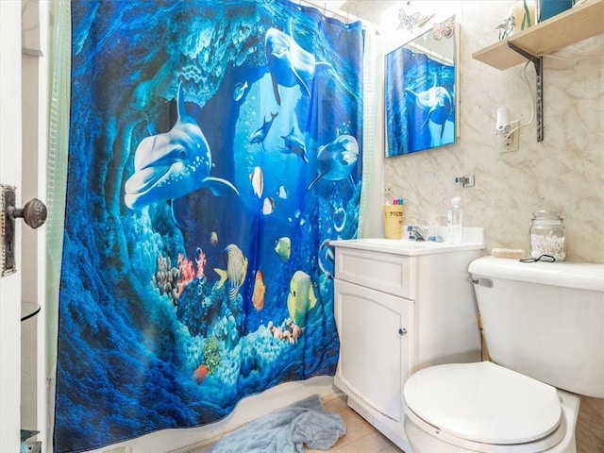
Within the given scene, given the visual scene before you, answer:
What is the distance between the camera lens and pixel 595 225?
1009mm

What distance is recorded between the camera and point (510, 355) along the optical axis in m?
1.03

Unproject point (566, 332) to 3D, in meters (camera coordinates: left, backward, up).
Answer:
(-0.76, -0.89, -0.31)

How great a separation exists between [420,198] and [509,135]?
47 centimetres

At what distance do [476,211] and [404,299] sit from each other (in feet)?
1.73

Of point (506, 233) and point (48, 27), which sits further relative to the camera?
point (506, 233)

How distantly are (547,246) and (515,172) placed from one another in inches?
12.5

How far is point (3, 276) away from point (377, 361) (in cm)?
120

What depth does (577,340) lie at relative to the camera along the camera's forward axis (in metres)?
0.88

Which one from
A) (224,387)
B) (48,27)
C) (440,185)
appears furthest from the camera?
(440,185)

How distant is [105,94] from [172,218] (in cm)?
46

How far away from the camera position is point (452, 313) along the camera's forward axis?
3.94 ft

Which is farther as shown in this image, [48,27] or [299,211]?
[299,211]

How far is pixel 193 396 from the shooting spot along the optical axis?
1167 mm

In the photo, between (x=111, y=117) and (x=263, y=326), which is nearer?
(x=111, y=117)

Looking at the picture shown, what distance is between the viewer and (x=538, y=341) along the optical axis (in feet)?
3.13

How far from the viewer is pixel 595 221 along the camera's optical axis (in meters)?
1.01

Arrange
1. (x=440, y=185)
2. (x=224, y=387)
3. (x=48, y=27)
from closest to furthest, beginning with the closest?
(x=48, y=27) → (x=224, y=387) → (x=440, y=185)

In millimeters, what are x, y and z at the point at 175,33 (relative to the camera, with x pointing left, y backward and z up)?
(464, -1132, 705)

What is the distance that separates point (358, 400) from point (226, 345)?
627 millimetres

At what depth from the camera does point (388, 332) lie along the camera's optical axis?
1210mm

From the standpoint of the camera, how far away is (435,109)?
146 centimetres

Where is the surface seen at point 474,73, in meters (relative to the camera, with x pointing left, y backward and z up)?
(-0.74, -1.32, 0.65)
